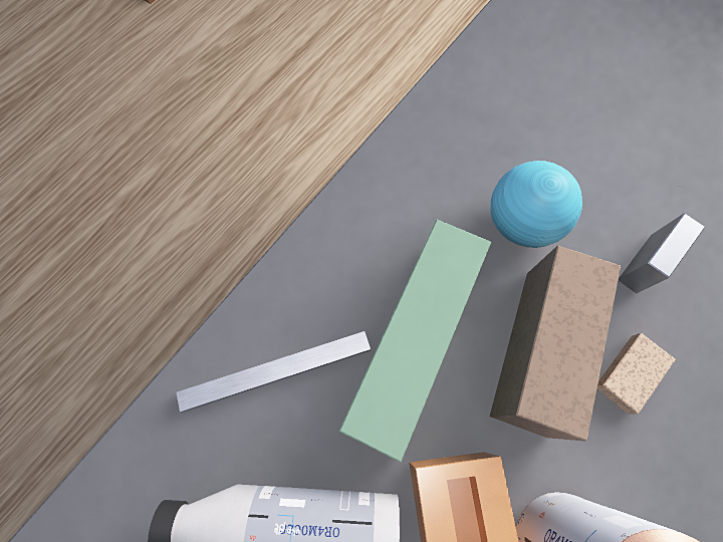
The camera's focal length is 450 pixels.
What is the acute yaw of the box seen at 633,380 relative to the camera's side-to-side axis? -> 48 deg
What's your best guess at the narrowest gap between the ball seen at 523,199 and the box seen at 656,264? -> 55 mm
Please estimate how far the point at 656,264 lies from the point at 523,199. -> 107 mm
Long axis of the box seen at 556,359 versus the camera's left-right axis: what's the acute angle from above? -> 70 deg
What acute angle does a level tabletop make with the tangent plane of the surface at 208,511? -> 45 deg
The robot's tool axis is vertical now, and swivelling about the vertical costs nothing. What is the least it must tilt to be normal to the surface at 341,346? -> 0 deg
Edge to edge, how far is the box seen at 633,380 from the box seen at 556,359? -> 25 mm
